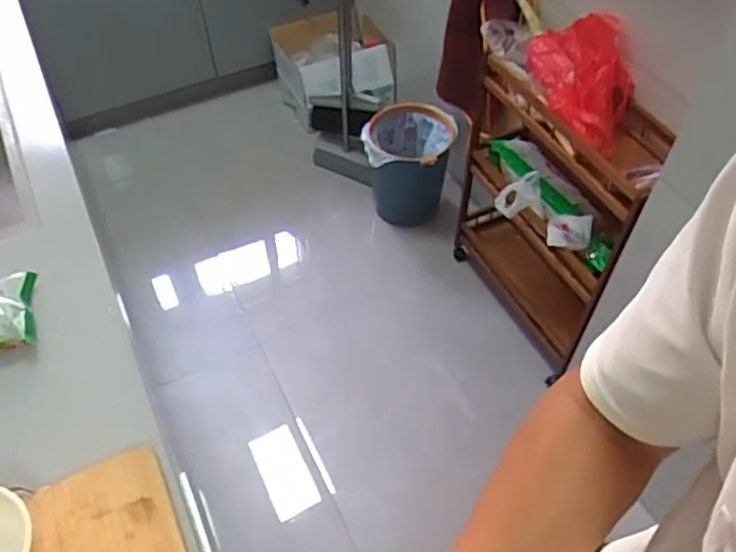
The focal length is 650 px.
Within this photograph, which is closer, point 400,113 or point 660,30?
point 660,30

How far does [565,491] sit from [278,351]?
125.0cm

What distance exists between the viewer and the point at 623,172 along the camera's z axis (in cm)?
123.7

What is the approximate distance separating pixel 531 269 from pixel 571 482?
4.595 feet

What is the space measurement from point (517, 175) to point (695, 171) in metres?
0.56

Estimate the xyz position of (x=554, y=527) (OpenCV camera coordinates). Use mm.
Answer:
(130, 176, 453)

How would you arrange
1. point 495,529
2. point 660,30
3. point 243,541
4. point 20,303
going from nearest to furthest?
point 495,529 → point 20,303 → point 660,30 → point 243,541

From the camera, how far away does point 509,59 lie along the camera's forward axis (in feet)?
4.75

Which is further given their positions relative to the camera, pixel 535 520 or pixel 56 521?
pixel 56 521

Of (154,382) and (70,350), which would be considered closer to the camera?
(70,350)

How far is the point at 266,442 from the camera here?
2437 mm

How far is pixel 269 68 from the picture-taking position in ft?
7.90

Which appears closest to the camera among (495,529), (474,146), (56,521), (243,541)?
(495,529)

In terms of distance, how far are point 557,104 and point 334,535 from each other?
3.541 feet

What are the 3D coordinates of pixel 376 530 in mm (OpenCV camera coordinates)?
(21, 603, 1540)

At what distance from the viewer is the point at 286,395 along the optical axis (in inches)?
64.12

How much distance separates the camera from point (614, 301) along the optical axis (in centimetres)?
130.2

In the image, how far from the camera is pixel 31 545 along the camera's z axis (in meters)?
0.66

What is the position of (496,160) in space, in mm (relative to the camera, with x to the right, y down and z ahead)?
(344, -308, 1741)

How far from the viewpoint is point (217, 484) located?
1505mm

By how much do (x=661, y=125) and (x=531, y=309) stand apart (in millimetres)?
602

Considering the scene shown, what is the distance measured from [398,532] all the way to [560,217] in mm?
831

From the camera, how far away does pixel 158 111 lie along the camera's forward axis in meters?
2.23
